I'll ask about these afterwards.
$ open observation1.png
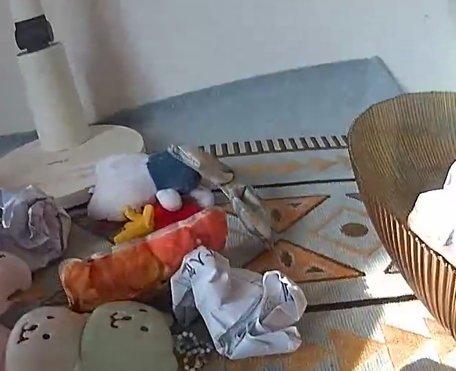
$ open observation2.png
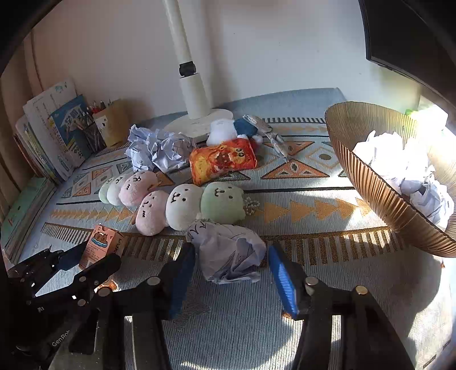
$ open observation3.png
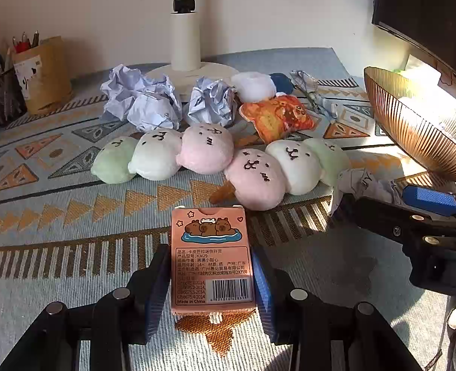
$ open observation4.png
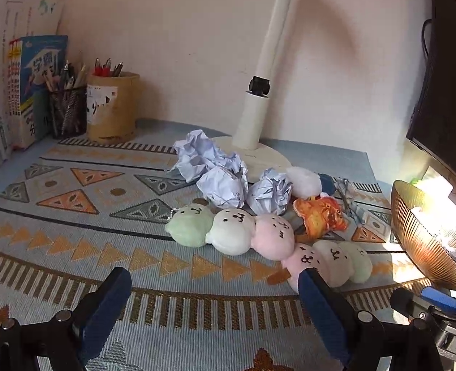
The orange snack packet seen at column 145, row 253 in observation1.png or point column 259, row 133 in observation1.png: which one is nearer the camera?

the orange snack packet seen at column 145, row 253 in observation1.png

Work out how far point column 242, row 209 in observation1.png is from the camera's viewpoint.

9.2 inches

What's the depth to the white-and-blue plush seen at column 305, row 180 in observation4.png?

11.9 inches

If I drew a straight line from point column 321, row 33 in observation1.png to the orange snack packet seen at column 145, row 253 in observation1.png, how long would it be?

13.4 inches

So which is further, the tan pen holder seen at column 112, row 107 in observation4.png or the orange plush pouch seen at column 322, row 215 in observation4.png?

the tan pen holder

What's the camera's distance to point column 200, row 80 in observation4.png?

15.6 inches

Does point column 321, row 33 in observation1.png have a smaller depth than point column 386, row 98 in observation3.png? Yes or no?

no

